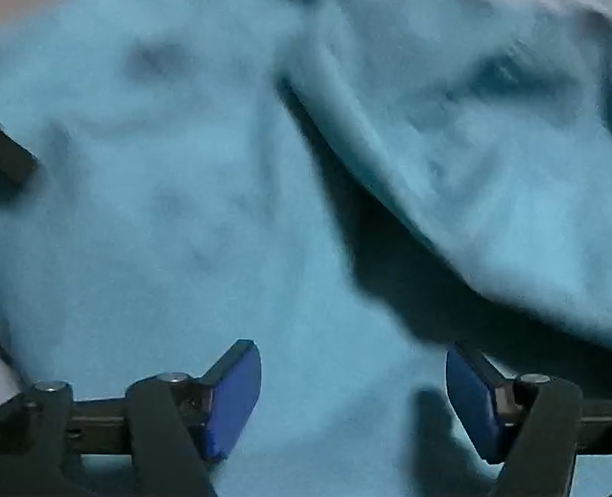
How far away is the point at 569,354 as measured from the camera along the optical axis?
0.505ft

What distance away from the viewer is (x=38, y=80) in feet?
0.769

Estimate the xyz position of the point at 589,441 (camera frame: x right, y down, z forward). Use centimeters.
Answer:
(4.8, 3.4, 8.4)

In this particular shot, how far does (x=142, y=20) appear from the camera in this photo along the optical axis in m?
0.295

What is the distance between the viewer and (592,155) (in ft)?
0.718

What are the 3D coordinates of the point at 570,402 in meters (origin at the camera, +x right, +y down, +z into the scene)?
(0.043, 0.026, 0.083)

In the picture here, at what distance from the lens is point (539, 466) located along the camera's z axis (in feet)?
0.219

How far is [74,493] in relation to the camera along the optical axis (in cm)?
6.2

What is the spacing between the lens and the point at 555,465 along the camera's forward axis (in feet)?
0.218

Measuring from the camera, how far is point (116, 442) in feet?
0.287

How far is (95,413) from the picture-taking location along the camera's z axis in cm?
8.7
